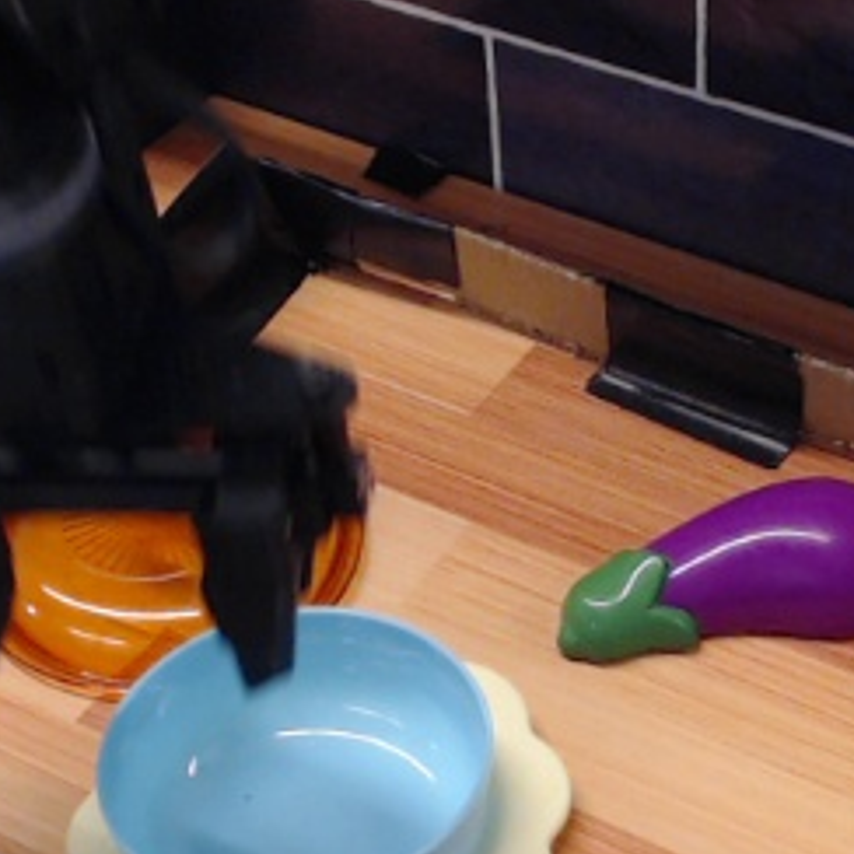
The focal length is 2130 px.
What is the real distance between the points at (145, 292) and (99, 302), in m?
0.024
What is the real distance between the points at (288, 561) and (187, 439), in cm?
2.9
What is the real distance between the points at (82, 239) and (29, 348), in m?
0.018
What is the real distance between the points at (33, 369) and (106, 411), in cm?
1.4
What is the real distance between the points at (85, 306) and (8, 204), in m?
0.027
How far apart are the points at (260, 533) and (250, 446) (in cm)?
1.5
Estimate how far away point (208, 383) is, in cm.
34.6
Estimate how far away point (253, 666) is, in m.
0.381
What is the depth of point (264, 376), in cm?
34.6
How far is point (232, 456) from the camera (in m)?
0.350
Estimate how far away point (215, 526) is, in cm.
35.0
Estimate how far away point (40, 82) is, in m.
0.290
